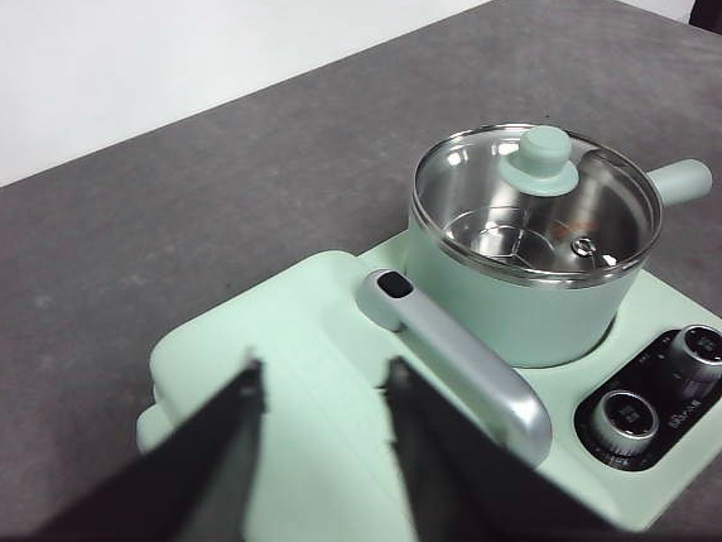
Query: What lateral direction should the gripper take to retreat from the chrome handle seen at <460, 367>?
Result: left
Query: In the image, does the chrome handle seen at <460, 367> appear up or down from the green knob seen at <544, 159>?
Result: down
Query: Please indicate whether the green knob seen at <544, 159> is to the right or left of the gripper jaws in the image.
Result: right
